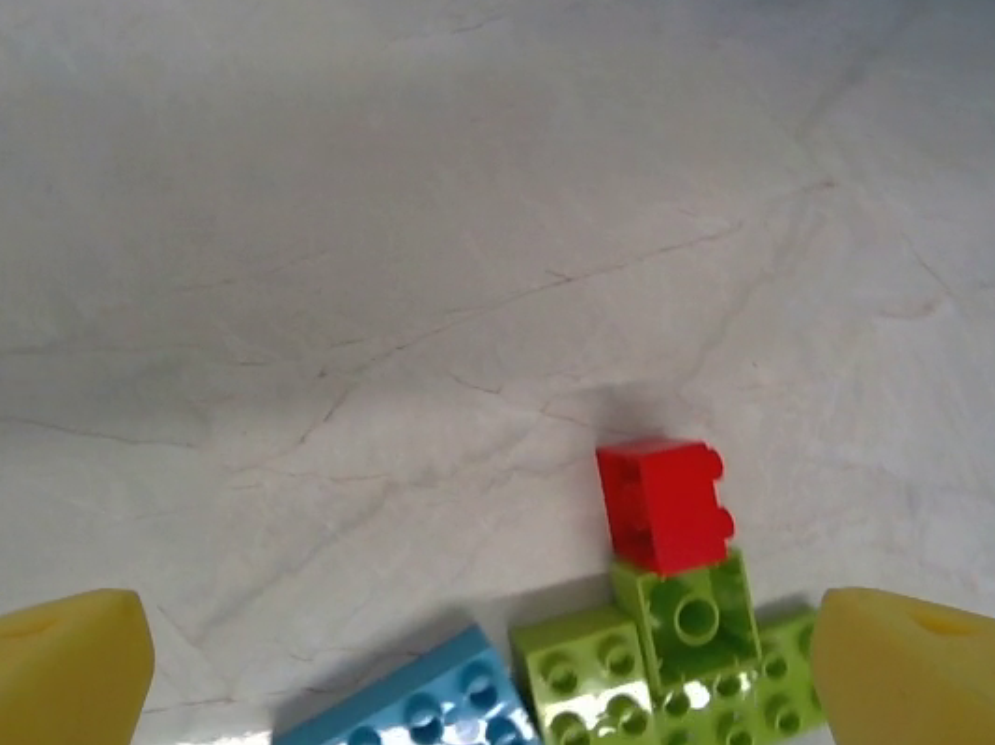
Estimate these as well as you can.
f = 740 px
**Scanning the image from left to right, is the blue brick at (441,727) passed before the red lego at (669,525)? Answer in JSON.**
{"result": "yes"}

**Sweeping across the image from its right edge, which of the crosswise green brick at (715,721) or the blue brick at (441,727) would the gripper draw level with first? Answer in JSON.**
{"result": "the crosswise green brick"}

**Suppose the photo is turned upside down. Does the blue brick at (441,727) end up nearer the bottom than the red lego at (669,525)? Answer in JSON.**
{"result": "no"}

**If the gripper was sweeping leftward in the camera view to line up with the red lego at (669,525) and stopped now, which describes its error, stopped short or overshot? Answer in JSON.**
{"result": "overshot"}

